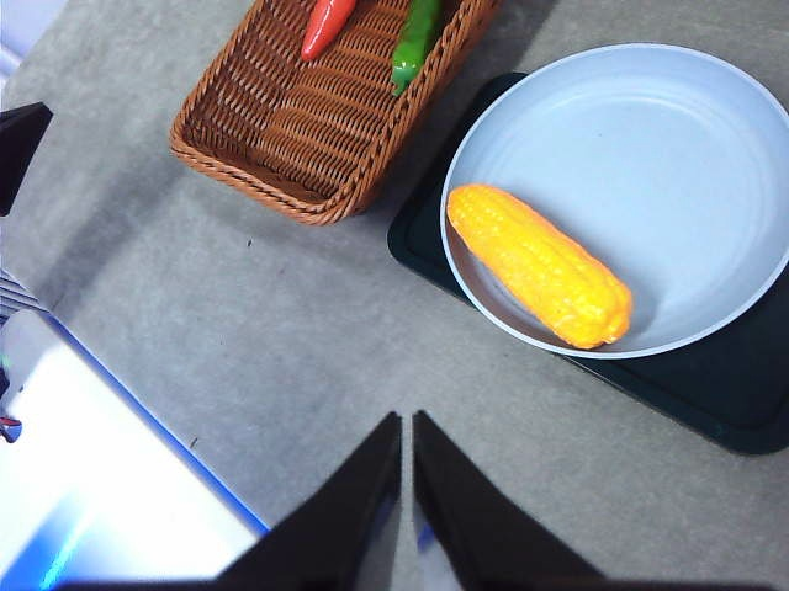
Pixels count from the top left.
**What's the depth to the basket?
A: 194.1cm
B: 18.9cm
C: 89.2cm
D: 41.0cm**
D

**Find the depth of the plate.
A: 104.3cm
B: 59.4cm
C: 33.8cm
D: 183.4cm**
C

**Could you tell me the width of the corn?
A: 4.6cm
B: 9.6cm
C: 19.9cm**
A

